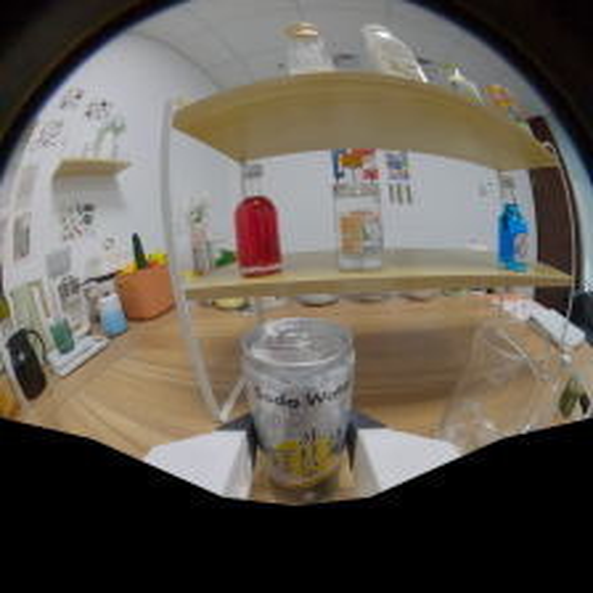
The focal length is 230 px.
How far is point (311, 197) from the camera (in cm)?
183.7
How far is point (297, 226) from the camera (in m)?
1.927
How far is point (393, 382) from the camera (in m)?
0.269
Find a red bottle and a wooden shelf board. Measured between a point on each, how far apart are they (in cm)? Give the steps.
Red bottle: at (255, 218), depth ≈ 17.5 cm
Wooden shelf board: at (297, 276), depth ≈ 17.6 cm
Gap across the image ≈ 5.8 cm
Depth gap = 17.6 − 17.5 = 0.1 cm
Straight-line distance = √(gap across the image² + depth gap²) = √(5.8² + 0.1²) = 5.8 cm
